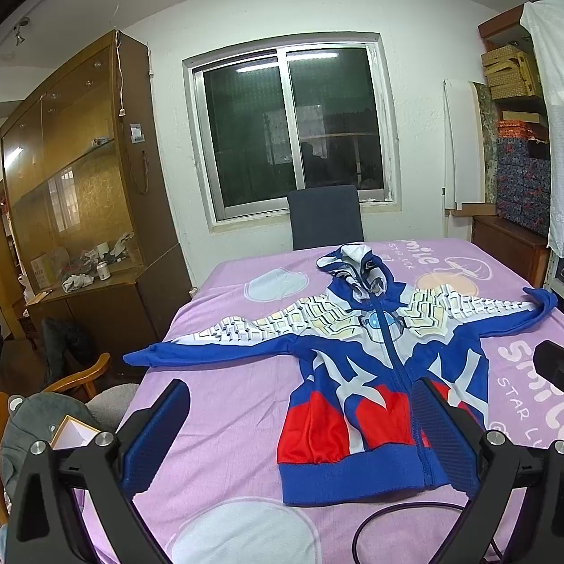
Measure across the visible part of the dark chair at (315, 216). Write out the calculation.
True size ≈ 39.0 cm
Edge pixels: (290, 220), (360, 211)
Size in the image = √((360 − 290)² + (220 − 211)²) = 71 px
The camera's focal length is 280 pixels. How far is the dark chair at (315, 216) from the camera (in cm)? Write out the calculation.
Distance = focal length × true size / size in the image = 280 × 39.0 / 71 = 153.8 cm
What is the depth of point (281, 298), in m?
0.63
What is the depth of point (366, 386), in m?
0.31
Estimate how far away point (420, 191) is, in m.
1.41
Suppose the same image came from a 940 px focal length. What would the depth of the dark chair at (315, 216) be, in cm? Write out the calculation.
Distance = focal length × true size / size in the image = 940 × 39.0 / 71 = 516.3 cm
